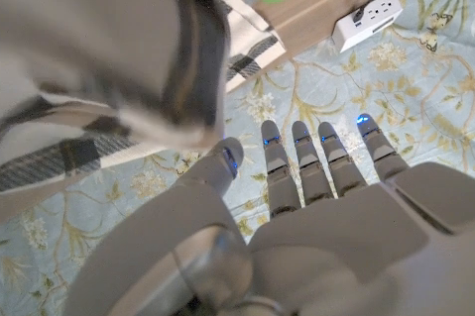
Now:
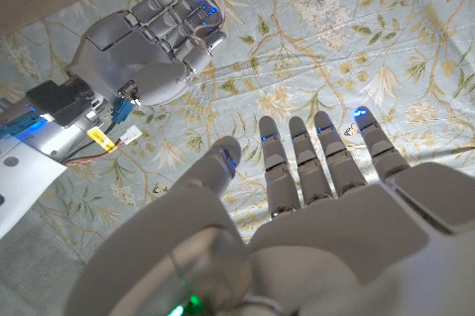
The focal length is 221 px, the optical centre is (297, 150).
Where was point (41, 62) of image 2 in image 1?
[53, 232]
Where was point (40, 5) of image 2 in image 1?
[61, 182]
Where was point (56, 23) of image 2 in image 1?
[75, 192]
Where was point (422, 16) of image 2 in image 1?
[436, 126]
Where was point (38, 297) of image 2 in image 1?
out of view
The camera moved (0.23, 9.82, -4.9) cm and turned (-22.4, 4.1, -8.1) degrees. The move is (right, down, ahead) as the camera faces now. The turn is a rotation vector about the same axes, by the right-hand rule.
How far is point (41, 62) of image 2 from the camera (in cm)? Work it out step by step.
In image 1: (53, 232)
Lens distortion: small, but non-square pixels can throw off triangulation
Depth by eye ≈ 60.8 cm
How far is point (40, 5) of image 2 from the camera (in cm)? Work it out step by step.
In image 1: (61, 182)
Lens distortion: small, but non-square pixels can throw off triangulation
Depth by eye ≈ 49.8 cm
